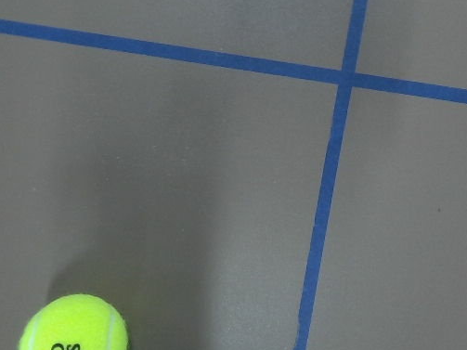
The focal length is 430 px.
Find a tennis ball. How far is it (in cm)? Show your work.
Position in the image: (73, 343)
Edges: (19, 346), (127, 346)
Span in the image = 127 - 19 = 108 px
Actual span: about 6.8 cm
Depth = focal length * actual span / span in the image = 430 * 6.8 / 108 = 27.1 cm
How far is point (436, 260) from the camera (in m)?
0.32
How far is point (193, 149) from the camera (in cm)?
31.8
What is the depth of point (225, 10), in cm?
31.2
